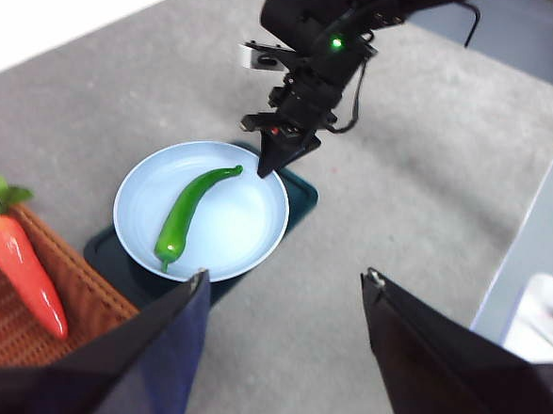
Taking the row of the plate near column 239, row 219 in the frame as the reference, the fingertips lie below it.
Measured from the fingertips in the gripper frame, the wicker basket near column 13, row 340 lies 0.269 m left, 0.207 m down and 0.239 m forward.
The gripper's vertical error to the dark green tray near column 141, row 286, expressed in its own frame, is 0.188 m down.
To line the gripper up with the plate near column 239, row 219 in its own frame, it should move 0.062 m left and 0.146 m down.
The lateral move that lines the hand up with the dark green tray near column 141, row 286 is 0.163 m left.
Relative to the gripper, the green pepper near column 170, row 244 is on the left.
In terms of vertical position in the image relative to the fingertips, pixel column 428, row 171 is further up.
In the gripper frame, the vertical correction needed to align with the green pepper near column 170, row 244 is 0.144 m down.
